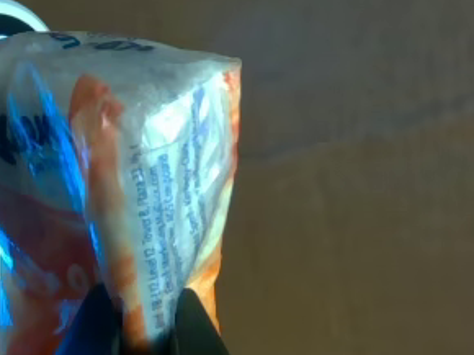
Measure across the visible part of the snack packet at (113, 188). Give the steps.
Physical size ≈ 5.2 cm
Edge pixels: (70, 33), (156, 342)
Size in the image = √((156 - 70)² + (342 - 33)²) = 321 px
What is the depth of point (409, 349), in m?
0.206
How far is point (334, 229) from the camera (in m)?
0.205
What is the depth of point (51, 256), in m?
0.091
